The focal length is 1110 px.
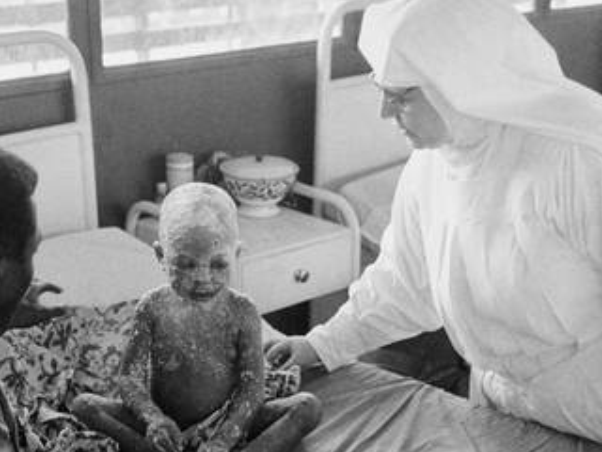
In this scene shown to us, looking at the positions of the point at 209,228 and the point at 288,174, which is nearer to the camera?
the point at 209,228

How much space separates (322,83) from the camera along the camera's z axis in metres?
4.11

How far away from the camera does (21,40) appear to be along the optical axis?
3137 mm

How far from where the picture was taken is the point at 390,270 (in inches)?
103

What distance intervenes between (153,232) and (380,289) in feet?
4.22

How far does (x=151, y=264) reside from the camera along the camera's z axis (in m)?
3.09

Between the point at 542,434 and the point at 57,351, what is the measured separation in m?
1.10

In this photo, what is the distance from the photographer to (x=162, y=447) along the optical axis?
7.06ft

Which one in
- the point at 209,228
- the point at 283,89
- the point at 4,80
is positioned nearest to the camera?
the point at 209,228

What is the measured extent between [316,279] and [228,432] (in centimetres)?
146

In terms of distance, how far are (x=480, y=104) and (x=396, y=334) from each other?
69cm

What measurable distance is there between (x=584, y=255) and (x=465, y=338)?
1.14ft

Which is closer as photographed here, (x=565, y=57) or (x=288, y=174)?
(x=288, y=174)

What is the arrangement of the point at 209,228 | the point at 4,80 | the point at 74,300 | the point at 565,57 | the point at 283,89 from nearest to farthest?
1. the point at 209,228
2. the point at 74,300
3. the point at 4,80
4. the point at 283,89
5. the point at 565,57

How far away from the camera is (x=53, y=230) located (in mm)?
3437

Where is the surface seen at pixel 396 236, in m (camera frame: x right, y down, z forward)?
(0.22, 0.02, 2.61)

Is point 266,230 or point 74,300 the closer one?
point 74,300

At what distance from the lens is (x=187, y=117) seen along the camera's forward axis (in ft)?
12.8

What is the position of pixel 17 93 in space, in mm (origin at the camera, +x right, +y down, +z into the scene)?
(-862, -403, 3408)

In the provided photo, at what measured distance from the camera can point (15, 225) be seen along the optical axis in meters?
1.38

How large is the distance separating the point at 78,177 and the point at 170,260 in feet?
4.41

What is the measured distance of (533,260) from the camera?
7.22 ft

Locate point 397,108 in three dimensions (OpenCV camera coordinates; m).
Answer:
(0.20, -0.24, 2.28)
